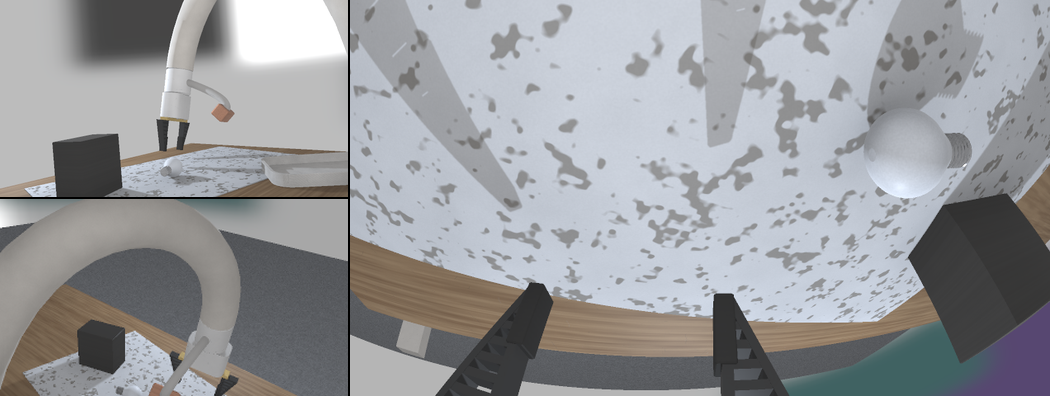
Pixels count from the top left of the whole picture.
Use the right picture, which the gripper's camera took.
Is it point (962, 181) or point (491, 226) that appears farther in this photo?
point (962, 181)

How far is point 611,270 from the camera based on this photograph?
0.145 metres

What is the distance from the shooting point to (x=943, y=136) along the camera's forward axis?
0.269 ft

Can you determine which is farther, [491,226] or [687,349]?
[687,349]

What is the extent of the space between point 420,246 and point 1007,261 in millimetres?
306

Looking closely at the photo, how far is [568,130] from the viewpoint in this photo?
0.092 metres

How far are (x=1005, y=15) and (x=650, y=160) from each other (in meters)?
0.153

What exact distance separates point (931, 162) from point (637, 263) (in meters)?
0.124

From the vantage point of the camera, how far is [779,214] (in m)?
0.132

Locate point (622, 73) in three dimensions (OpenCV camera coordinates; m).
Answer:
(-0.021, -0.034, 0.082)

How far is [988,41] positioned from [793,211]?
11.3 centimetres

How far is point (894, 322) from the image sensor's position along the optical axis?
29.7cm

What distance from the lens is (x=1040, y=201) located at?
18.6cm

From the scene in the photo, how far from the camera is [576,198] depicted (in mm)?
111

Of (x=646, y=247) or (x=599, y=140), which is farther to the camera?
(x=646, y=247)

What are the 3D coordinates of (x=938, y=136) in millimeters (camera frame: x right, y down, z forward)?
(75, -19, 81)

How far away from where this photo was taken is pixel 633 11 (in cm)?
7.1
